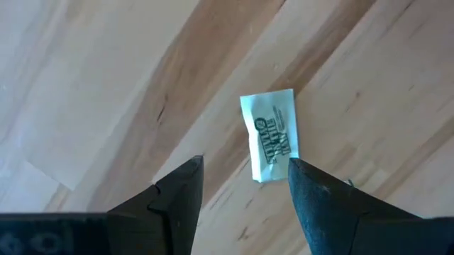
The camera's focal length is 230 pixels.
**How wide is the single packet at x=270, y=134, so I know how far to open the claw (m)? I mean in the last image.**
Probably around 0.034 meters.

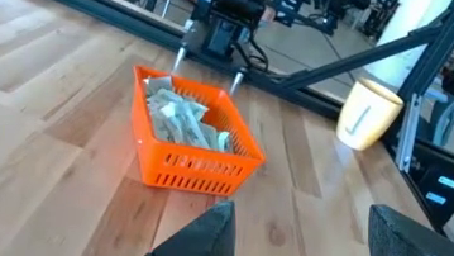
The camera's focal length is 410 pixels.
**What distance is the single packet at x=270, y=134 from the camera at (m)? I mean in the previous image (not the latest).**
I'd say 0.158 meters.

